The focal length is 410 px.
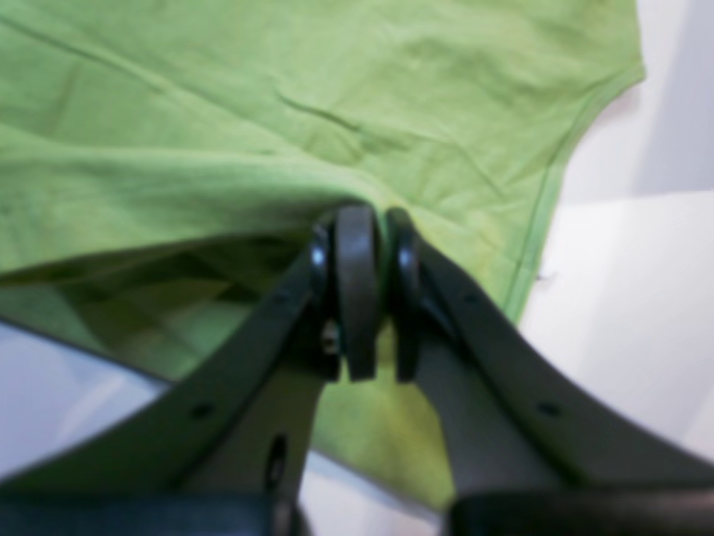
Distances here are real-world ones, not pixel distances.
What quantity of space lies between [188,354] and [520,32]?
0.22 meters

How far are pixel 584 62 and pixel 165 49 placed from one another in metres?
0.21

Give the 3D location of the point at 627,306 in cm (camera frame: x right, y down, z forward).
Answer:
(14.8, 2.1, 21.4)

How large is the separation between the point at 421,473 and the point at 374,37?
7.87 inches

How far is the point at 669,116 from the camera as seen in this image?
0.748 feet

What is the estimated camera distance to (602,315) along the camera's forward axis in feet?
0.69

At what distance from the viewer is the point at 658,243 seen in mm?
222

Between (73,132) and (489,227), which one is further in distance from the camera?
(489,227)

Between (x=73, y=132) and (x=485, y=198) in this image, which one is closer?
(x=73, y=132)

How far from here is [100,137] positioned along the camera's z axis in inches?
6.14

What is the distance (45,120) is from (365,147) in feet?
0.39

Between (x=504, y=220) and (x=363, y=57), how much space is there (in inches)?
3.99

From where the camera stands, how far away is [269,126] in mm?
176

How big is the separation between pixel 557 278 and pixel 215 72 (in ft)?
0.61

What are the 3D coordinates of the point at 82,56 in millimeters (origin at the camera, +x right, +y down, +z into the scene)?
(-104, -81, 160)

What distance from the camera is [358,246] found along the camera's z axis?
9.2 cm

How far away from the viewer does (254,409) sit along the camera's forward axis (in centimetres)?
6.2

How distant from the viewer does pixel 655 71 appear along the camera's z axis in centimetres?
22.7

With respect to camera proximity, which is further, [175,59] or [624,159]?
[624,159]

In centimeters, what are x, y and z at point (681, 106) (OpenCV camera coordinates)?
(19.3, -9.6, 23.1)

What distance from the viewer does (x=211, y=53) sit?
0.568 feet
